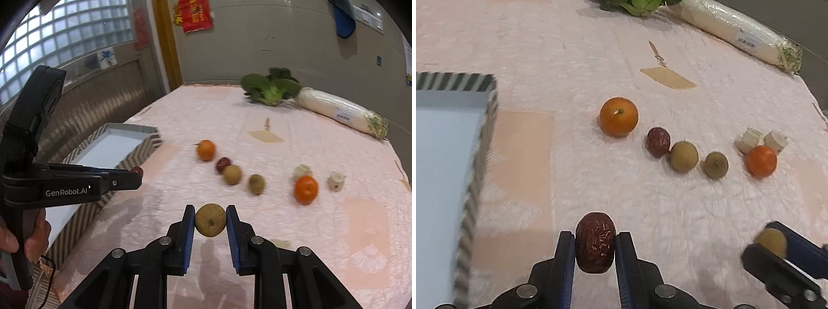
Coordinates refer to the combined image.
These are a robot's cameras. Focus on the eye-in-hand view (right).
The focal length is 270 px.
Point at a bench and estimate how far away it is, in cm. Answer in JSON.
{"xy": [552, 36], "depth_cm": 30.3}
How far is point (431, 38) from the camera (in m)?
0.264
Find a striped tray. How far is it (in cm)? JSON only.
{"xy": [483, 136], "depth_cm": 17.0}
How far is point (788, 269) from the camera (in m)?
0.109
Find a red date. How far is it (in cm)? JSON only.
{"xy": [595, 248], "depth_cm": 11.6}
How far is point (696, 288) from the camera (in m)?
0.179
